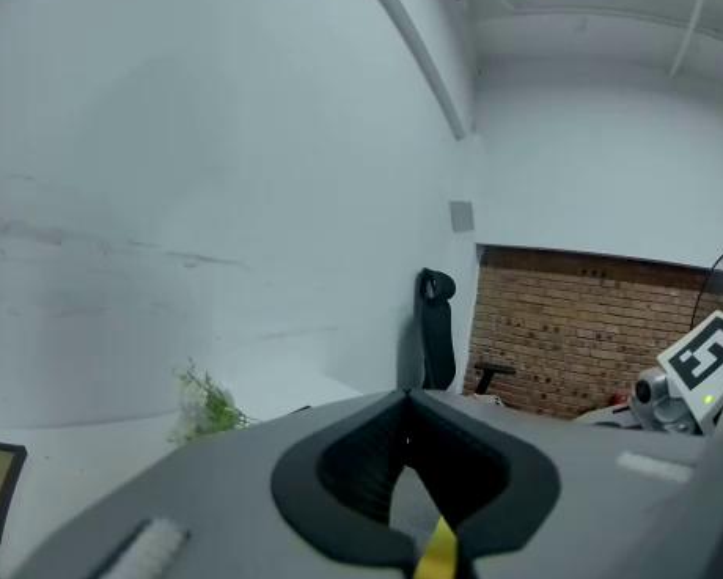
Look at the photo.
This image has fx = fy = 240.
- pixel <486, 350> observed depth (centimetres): 149
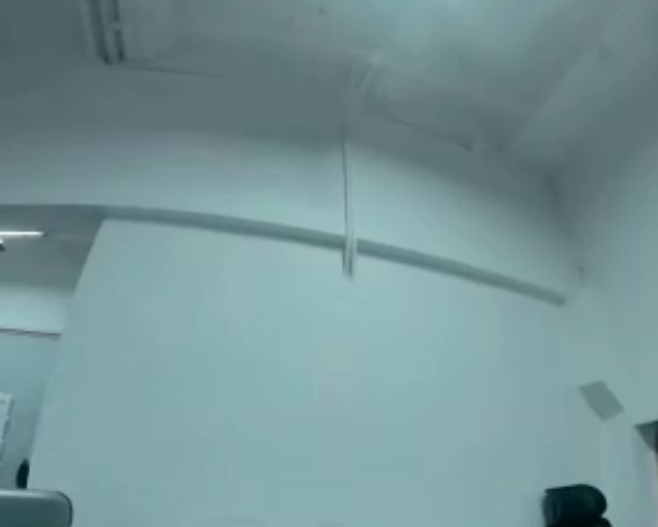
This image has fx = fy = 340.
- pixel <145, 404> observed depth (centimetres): 93
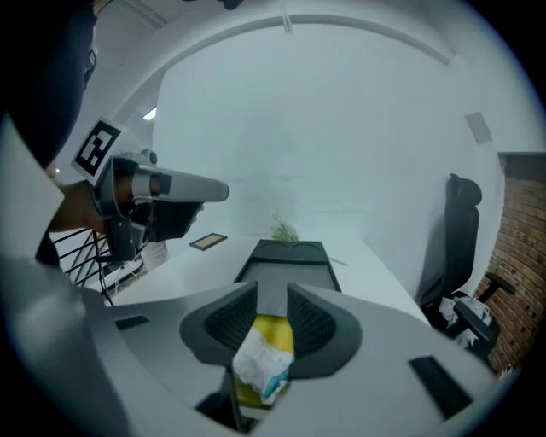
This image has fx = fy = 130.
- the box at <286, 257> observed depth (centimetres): 32
